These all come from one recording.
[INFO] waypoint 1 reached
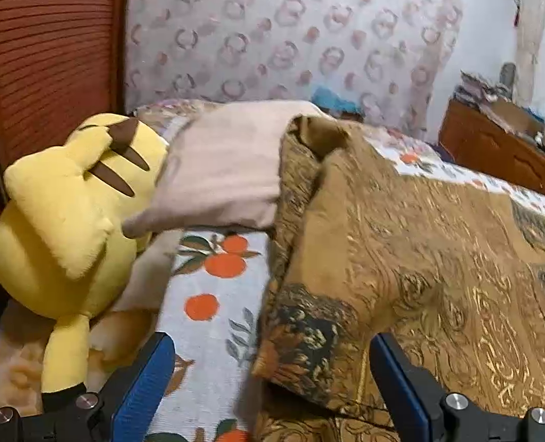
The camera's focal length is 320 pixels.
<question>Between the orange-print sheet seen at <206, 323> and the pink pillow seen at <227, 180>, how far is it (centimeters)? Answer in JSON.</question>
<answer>{"value_cm": 11.7}</answer>
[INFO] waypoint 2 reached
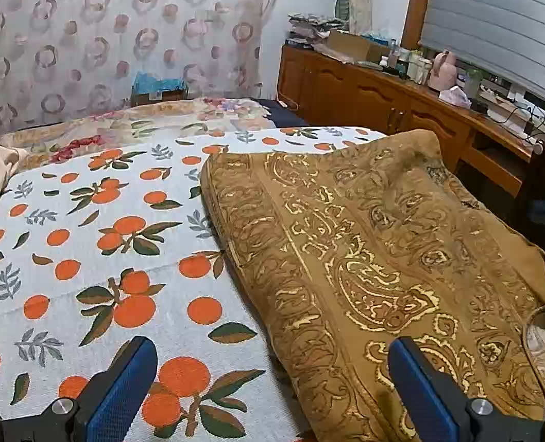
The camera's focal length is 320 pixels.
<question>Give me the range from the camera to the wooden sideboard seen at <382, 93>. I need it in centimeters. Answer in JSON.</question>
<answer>{"value_cm": 142.0}</answer>
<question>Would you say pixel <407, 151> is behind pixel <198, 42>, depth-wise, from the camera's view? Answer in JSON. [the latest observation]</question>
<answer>{"value": false}</answer>
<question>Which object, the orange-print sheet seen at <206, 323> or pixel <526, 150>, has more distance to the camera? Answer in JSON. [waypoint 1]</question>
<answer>{"value": "pixel <526, 150>"}</answer>
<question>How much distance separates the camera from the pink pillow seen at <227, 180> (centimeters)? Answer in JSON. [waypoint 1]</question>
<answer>{"value_cm": 24.3}</answer>
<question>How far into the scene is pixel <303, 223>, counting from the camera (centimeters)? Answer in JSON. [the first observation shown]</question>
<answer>{"value_cm": 19.3}</answer>
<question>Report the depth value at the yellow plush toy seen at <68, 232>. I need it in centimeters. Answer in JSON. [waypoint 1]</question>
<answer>{"value_cm": 30.9}</answer>
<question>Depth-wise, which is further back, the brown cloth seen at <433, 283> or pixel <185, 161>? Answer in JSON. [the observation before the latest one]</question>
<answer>{"value": "pixel <185, 161>"}</answer>
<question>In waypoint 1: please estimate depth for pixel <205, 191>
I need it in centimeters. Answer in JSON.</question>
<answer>{"value_cm": 23.1}</answer>
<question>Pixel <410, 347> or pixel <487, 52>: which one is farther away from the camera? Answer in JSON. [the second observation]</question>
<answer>{"value": "pixel <487, 52>"}</answer>
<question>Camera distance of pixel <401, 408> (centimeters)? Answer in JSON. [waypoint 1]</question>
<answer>{"value_cm": 7.4}</answer>
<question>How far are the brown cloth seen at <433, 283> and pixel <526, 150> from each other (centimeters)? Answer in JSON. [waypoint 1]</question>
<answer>{"value_cm": 174.8}</answer>
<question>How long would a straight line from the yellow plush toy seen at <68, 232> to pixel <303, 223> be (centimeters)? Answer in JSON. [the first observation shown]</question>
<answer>{"value_cm": 27.5}</answer>
